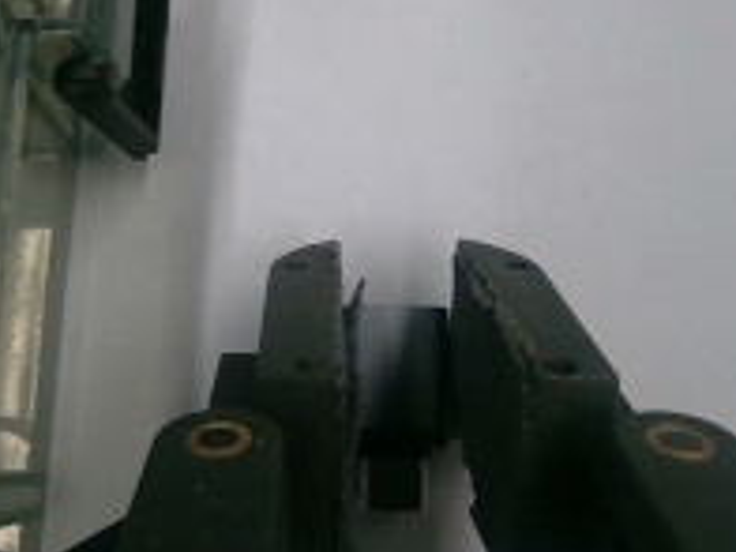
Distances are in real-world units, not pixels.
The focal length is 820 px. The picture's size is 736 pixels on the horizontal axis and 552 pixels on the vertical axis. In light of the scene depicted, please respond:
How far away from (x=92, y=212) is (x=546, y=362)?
0.075m

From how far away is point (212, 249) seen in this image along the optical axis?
117 mm

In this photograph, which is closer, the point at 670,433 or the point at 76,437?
the point at 670,433

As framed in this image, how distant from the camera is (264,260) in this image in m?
0.117

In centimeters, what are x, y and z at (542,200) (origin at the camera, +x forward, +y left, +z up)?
(12.2, -2.6, 1.1)

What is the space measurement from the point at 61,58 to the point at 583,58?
3.06 inches

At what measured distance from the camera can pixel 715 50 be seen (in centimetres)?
12.9

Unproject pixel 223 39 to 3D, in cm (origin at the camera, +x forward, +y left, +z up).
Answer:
(12.4, 2.2, 3.6)

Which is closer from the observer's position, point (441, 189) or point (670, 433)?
point (670, 433)

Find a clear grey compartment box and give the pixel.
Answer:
(1,185)

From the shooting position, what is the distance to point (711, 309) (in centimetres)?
12.0

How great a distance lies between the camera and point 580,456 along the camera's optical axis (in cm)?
6.7

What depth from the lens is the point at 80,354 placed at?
0.112 m

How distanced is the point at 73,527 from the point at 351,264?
5.2 cm

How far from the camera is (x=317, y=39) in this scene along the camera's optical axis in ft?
0.409

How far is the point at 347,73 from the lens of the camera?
0.406 feet

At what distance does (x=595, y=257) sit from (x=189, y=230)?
2.32 inches

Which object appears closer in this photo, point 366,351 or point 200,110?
point 366,351
